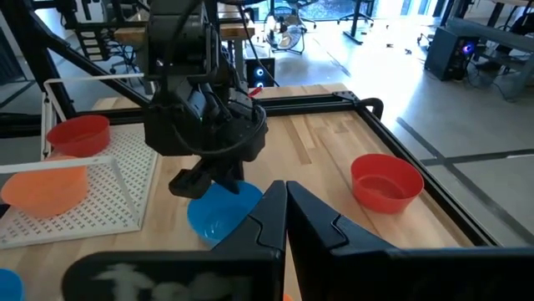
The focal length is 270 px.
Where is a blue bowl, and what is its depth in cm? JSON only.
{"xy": [218, 211], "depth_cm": 44.0}
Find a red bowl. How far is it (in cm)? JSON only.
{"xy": [388, 184], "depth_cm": 51.0}
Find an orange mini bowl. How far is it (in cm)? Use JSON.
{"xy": [45, 192], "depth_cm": 45.0}
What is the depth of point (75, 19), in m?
1.52
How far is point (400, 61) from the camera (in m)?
3.71
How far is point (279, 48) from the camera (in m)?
4.00
